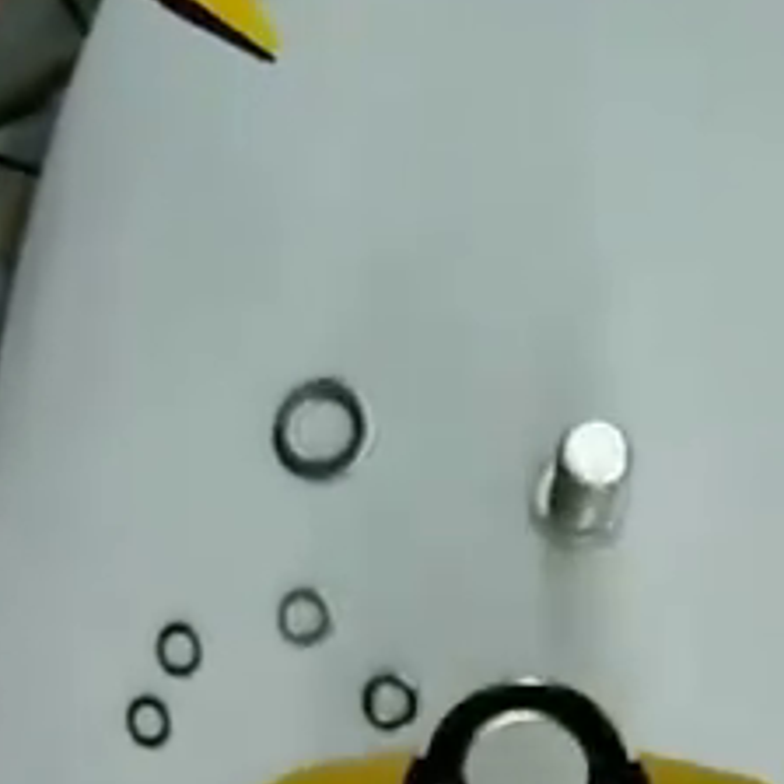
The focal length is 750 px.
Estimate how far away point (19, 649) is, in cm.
23.0
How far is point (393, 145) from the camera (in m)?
0.280
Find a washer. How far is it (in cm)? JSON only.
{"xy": [320, 390], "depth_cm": 25.2}
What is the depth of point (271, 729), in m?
0.221
